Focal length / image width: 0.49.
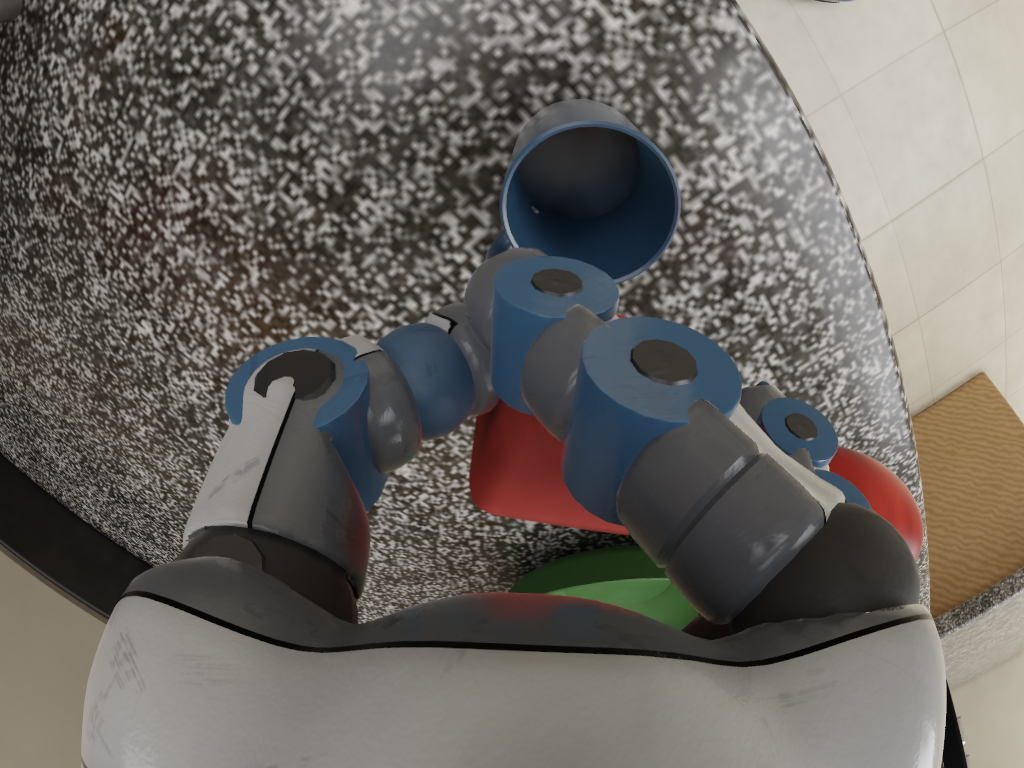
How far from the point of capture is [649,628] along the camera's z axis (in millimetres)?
39

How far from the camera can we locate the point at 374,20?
0.244 metres

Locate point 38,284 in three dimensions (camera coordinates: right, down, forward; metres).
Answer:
(-0.537, -0.113, 0.373)

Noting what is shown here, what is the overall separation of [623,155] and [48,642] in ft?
4.918

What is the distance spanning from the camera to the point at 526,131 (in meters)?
0.251

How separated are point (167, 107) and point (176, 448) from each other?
1.399 feet

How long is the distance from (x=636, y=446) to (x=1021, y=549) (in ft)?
6.857

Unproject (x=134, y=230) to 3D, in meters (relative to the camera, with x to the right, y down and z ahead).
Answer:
(-0.336, -0.137, 0.338)

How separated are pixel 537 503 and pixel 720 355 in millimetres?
65

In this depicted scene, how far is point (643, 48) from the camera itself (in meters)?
0.250

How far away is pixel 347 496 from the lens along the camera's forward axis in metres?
0.069

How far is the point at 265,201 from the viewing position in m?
0.327

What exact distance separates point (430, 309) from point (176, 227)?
9.27 inches

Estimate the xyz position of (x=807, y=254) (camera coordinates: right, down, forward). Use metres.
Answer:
(0.229, -0.100, 0.330)

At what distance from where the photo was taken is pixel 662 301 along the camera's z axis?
0.369 metres

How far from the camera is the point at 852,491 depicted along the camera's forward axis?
8.7 centimetres

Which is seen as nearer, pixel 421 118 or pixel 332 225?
pixel 421 118

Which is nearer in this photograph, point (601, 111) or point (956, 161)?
point (601, 111)

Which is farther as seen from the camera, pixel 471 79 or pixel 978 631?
pixel 978 631

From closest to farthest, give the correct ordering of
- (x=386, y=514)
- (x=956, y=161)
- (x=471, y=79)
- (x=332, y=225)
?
(x=471, y=79), (x=332, y=225), (x=386, y=514), (x=956, y=161)

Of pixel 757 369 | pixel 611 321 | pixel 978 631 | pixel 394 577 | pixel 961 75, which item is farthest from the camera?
pixel 978 631

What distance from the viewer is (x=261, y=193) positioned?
1.058 ft

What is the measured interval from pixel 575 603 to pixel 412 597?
0.781 meters
